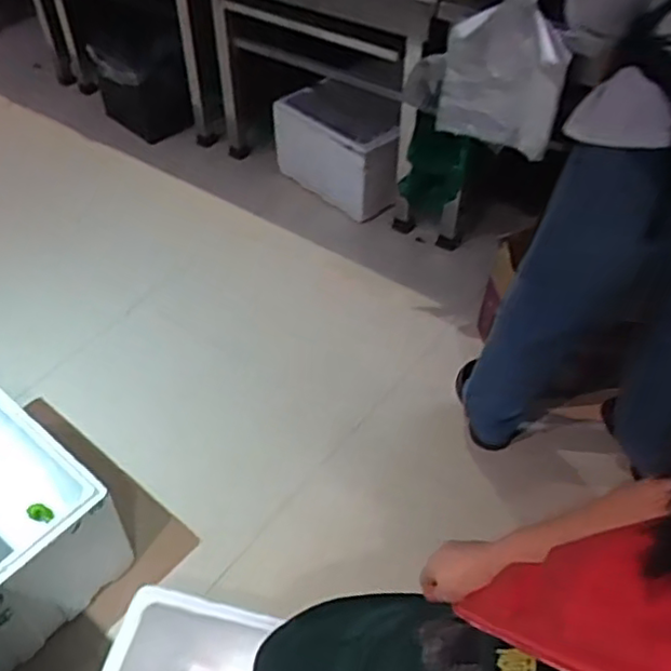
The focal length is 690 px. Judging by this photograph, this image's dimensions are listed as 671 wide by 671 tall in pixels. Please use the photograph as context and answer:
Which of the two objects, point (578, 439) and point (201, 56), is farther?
point (201, 56)

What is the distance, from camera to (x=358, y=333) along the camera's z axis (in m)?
1.931

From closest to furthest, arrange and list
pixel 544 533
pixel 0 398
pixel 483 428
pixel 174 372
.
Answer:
pixel 544 533
pixel 0 398
pixel 483 428
pixel 174 372

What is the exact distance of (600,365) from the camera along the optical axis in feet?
5.693

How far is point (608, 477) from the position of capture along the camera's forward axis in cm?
164.3

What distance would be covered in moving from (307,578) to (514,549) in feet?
3.262

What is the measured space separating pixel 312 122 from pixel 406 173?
0.322 m

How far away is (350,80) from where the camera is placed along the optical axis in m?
2.144

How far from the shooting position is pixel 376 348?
191.8 centimetres

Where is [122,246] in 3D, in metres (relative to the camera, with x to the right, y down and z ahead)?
(-0.636, -0.264, 2.025)

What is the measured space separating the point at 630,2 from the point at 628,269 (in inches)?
16.02

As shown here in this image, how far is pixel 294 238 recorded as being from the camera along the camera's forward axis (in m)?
2.162

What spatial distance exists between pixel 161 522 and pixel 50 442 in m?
0.336

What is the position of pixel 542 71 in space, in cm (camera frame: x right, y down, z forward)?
(46.7, -59.8, 166.5)

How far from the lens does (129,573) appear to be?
4.679ft

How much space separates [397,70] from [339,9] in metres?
0.246

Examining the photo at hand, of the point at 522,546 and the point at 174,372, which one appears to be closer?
the point at 522,546

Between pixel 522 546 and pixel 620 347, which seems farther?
pixel 620 347

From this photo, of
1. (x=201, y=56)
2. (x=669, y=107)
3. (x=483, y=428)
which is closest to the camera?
(x=669, y=107)

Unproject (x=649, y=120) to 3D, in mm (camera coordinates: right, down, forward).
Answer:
(443, -303, 1049)

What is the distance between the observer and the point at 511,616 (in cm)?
41.2

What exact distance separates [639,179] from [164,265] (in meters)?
1.327

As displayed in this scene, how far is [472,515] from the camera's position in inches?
62.12
